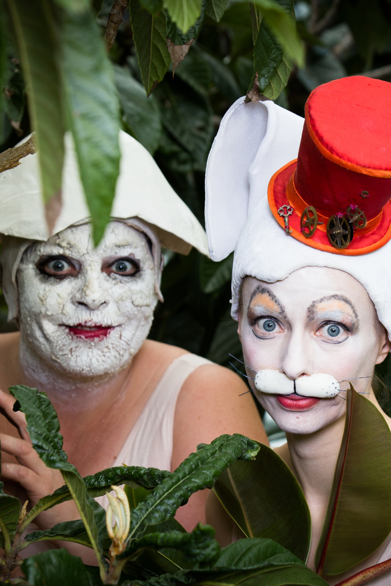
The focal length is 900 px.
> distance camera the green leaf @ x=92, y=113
The estimated depth of the green leaf @ x=92, y=113 from the camera is 800 mm.
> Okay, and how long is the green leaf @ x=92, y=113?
The longest measurement of the green leaf @ x=92, y=113 is around 200 mm.
